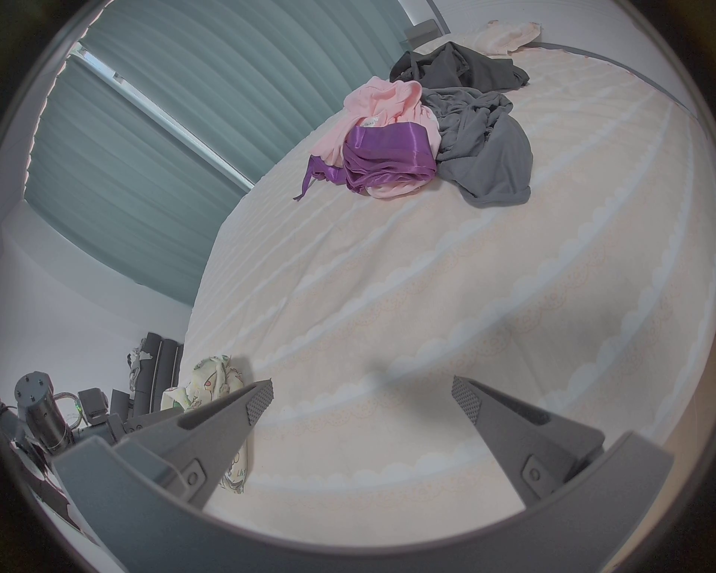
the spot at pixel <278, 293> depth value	11.8 in
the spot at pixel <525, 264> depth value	4.9 in
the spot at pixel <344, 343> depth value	7.5 in
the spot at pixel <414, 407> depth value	5.0 in
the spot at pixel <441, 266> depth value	6.6 in
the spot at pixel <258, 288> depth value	13.8 in
